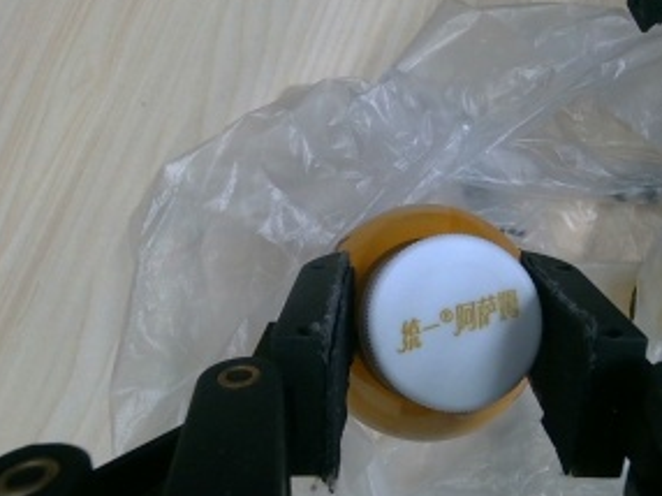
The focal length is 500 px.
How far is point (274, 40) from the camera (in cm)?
25.9
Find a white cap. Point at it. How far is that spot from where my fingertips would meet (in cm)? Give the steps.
Where the fingertips would meet: at (434, 295), depth ≈ 11.4 cm
White cap: at (450, 327), depth ≈ 8.6 cm
Ahead = object depth − fingertip depth = 8.6 − 11.4 = -2.8 cm
Right of the fingertips ≈ 0.0 cm
Down from the fingertips ≈ 0.4 cm
Distance = √(ahead² + right² + down²) = √((-2.8)² + 0.0² + 0.4²) = 2.8 cm
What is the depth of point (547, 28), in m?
0.20
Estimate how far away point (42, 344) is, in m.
0.24
